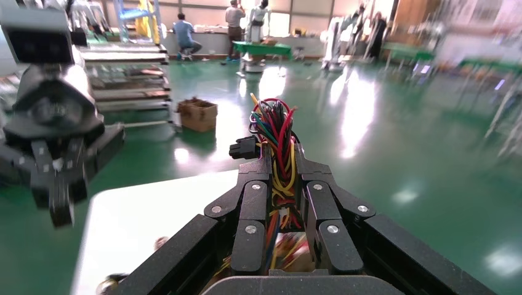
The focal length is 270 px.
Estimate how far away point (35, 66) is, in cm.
27.7
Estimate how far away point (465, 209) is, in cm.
186.2
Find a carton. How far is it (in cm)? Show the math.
Position in the image: (196, 110)
Endpoints: (177, 108), (215, 121)
Span in pixels = √((215 - 177)² + (121 - 108)²) = 40 px
Actual span ≈ 42.6 cm
Depth = focal length × actual span / span in pixels = 270 × 42.6 / 40 = 287.6 cm
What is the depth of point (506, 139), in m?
2.872
